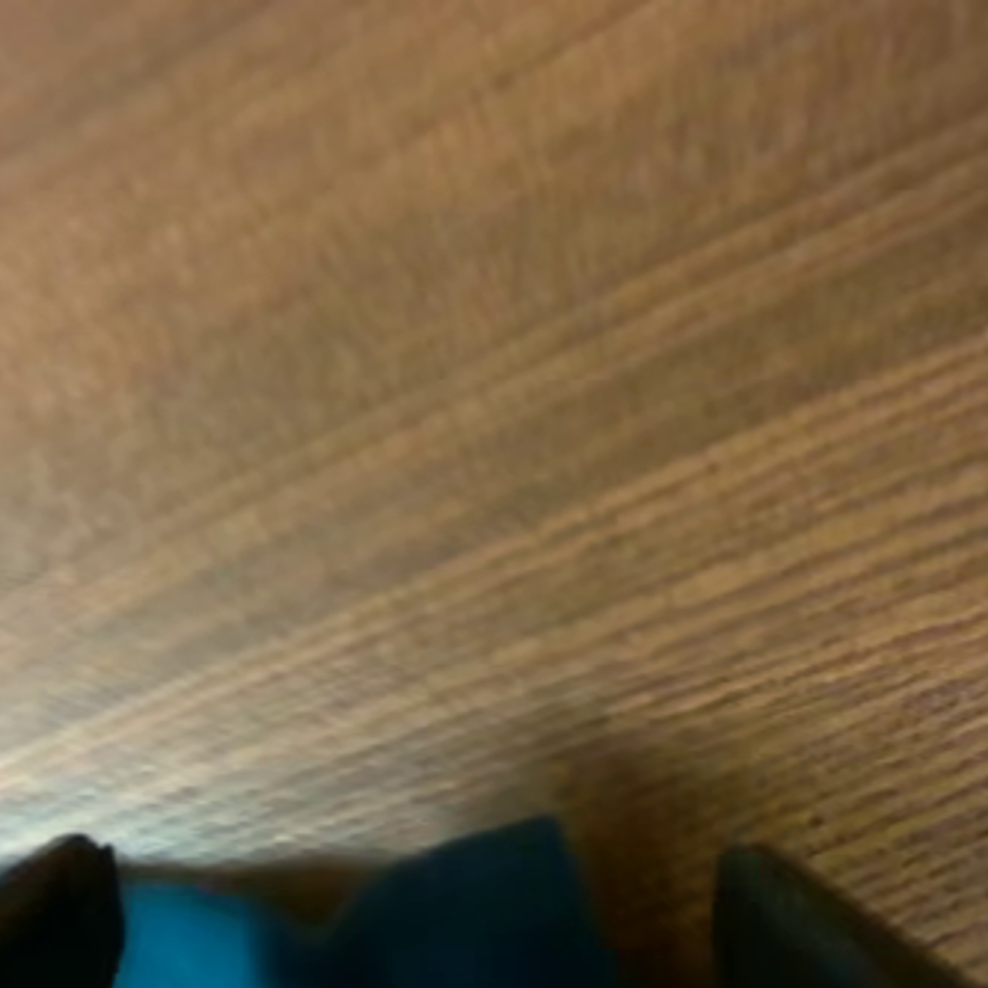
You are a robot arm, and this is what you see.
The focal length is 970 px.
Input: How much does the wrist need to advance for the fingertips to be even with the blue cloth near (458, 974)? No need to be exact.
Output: 1 cm.
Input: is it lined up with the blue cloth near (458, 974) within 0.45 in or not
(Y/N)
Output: N.
